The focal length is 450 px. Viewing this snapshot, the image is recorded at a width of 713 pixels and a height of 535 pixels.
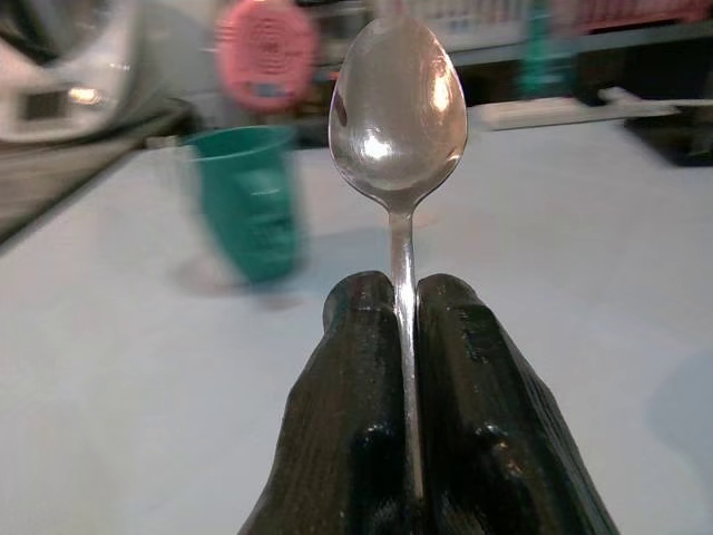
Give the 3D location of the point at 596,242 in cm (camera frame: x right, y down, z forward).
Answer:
(17.3, -1.2, 31.9)

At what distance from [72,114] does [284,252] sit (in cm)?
69.3

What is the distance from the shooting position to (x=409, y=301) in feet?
0.335

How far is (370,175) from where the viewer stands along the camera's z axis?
4.92 inches

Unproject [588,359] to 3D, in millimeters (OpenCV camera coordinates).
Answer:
(118, 50, 225)

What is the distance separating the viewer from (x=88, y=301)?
1.051 ft

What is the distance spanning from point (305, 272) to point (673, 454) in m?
0.226

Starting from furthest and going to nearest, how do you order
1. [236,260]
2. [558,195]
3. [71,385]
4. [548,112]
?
[548,112]
[558,195]
[236,260]
[71,385]

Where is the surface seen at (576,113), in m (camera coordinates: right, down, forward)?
(0.280, -0.184, 0.564)

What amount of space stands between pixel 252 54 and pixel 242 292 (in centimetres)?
42.7

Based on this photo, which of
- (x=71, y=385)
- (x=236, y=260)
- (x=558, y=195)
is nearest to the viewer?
(x=71, y=385)

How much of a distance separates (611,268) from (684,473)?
0.148 metres

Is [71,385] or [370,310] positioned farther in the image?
[71,385]

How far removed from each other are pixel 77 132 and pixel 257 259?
66.3cm

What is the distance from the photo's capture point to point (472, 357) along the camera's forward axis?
0.214ft

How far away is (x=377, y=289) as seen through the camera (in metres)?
0.089

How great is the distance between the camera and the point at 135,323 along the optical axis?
0.947 ft

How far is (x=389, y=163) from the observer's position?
12.3cm

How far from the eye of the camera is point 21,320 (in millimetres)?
308

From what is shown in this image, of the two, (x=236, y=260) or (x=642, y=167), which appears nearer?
(x=236, y=260)

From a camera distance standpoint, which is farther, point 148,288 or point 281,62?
point 281,62

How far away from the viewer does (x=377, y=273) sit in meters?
0.098
